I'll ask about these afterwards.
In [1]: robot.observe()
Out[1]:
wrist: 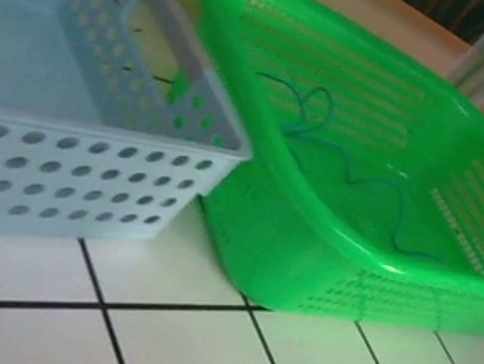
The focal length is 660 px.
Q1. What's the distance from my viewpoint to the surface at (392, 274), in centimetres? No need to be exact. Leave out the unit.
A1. 33

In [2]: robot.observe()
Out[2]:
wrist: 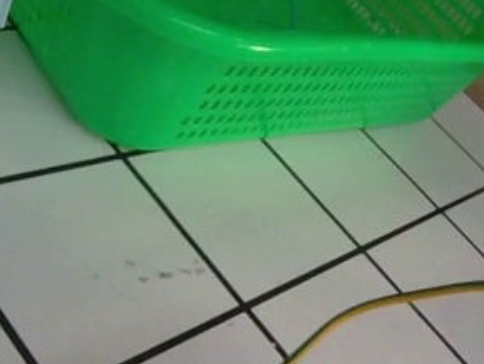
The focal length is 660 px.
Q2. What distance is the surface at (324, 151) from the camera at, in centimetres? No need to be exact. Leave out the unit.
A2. 43

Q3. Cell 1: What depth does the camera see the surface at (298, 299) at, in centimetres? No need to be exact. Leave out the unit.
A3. 38

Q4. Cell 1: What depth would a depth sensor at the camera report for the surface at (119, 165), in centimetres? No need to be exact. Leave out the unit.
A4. 30

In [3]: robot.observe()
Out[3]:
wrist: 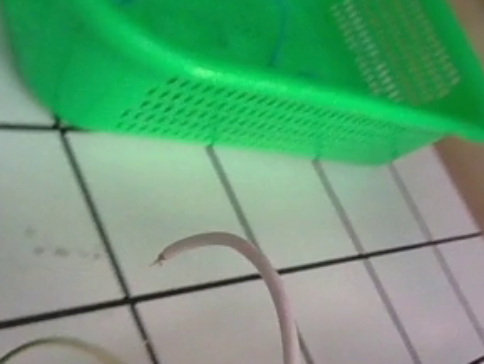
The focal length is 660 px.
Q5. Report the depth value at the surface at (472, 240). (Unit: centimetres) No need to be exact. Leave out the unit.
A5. 58

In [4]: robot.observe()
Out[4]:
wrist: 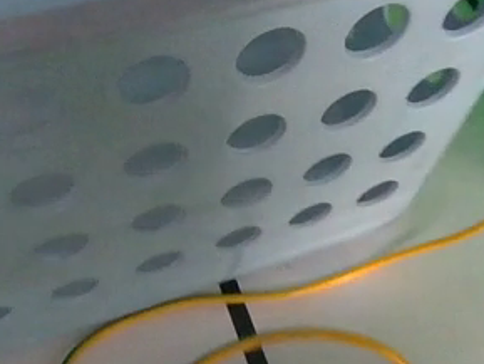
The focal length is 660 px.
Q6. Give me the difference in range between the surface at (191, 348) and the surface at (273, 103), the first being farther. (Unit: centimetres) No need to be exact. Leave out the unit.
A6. 4

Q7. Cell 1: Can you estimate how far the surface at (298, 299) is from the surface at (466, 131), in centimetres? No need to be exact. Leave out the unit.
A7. 34

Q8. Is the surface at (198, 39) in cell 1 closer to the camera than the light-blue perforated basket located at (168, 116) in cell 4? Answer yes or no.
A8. no

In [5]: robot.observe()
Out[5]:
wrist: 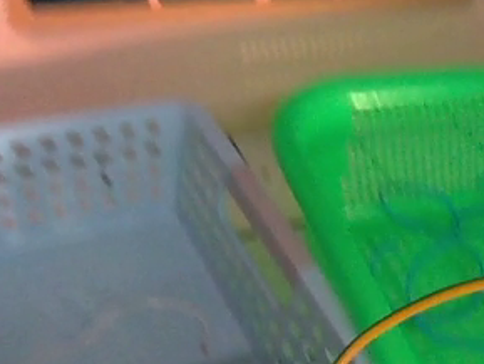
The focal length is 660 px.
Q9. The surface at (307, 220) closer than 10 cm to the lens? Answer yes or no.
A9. no

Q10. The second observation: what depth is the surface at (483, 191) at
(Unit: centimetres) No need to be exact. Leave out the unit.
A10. 49

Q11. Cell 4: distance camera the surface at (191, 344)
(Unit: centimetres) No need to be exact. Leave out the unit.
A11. 13

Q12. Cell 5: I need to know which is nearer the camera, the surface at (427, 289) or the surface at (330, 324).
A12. surface at (330, 324)

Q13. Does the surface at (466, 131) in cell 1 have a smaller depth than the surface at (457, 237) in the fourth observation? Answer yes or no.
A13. no

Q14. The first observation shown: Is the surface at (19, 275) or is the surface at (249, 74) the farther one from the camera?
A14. surface at (249, 74)

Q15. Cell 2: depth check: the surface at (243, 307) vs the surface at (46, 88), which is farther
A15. surface at (46, 88)

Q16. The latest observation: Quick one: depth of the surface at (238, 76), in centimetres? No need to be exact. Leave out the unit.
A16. 48

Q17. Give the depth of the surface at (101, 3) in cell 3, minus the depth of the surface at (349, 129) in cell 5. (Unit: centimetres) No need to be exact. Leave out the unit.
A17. -14

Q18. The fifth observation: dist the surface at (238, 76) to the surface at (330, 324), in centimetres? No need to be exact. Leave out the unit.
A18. 24

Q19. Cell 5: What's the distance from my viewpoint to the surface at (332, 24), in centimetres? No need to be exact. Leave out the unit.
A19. 48

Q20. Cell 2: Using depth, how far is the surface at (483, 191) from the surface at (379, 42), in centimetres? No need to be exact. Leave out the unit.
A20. 22

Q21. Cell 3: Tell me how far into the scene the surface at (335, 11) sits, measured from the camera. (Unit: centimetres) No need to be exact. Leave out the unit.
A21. 61

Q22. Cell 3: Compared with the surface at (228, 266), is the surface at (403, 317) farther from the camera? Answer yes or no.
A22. yes

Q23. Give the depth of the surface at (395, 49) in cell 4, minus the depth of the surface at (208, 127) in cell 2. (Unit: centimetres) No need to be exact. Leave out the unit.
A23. -26

